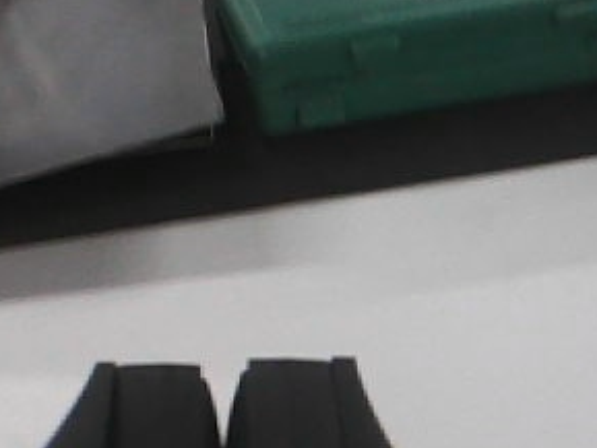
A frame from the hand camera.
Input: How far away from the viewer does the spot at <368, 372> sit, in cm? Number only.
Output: 55.3
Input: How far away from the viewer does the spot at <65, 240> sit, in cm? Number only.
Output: 74.5
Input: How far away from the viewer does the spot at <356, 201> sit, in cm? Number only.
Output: 75.2
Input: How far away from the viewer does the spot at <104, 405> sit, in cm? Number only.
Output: 10.9
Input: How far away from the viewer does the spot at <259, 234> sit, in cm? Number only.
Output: 72.1
